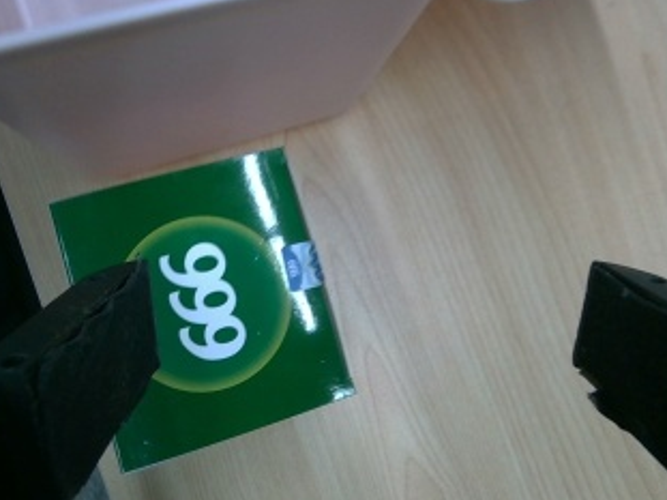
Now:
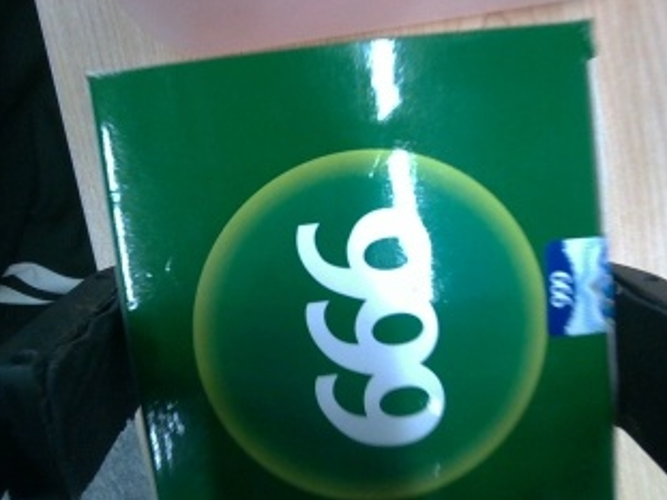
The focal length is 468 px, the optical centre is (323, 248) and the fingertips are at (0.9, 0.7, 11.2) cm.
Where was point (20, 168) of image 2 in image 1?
out of view
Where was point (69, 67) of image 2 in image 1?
[18, 197]
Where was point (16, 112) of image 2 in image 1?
out of view
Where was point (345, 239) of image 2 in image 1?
[183, 260]
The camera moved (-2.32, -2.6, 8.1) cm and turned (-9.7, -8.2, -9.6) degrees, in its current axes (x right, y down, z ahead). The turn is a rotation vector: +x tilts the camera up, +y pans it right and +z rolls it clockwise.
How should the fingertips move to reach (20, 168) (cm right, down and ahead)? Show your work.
In image 1: out of view, so can't triangulate
Depth by eye ≈ 20.4 cm
Right of the camera = (x − centre x) × depth ÷ focal length = (20 − 323) × 20.4 ÷ 468 = -13.2 cm
Down from the camera = (y − centre y) × depth ÷ focal length = (168 − 248) × 20.4 ÷ 468 = -3.5 cm
From the fingertips = (right, down, depth) − fingertips = (-13.2, -3.5, 20.4) − (0.9, 0.7, 11.2) = (-14.1, -4.2, 9.2) cm
Between the fingers? no
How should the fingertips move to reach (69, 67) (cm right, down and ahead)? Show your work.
In image 1: (18, 197)
Lens distortion: small
With the camera's turn undone = (18, 197) rotated by (9.7, 8.2, 9.6) degrees = (114, 78)
Parallax in x = 114 − 69 = 45 px
Pixels from centre = 114 − 323 = -209 px
Depth = (focal length × move right − pixels from centre × move ahead) ÷ parallax = (468 × (-2.32) − (-209) × 8.1) ÷ 45 = (-1085.76 − (-1692.9)) ÷ 45 = 607.14 ÷ 45 = 13.5 cm
Right of the camera = (x − centre x) × depth ÷ focal length = (69 − 323) × 13.5 ÷ 468 = -7.3 cm
Down from the camera = (y − centre y) × depth ÷ focal length = (67 − 248) × 13.5 ÷ 468 = -5.2 cm
From the fingertips = (right, down, depth) − fingertips = (-7.3, -5.2, 13.5) − (0.9, 0.7, 11.2) = (-8.2, -5.9, 2.3) cm
Between the fingers? no
